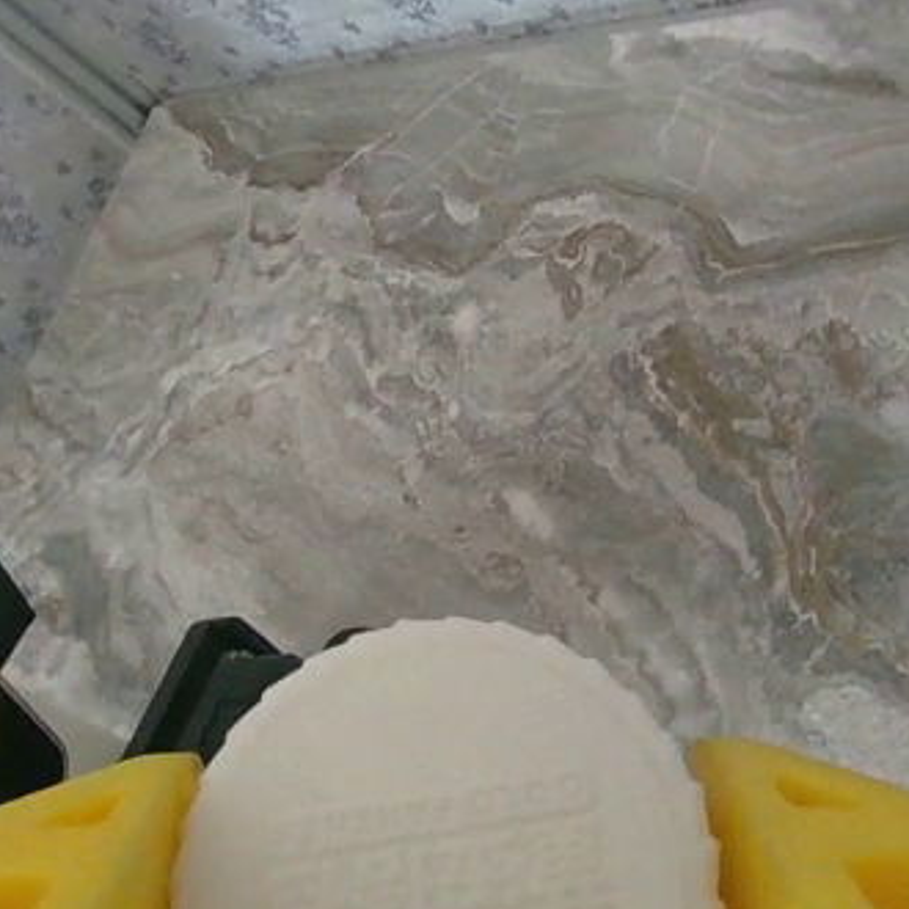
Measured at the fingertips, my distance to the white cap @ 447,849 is 1.4 centimetres.
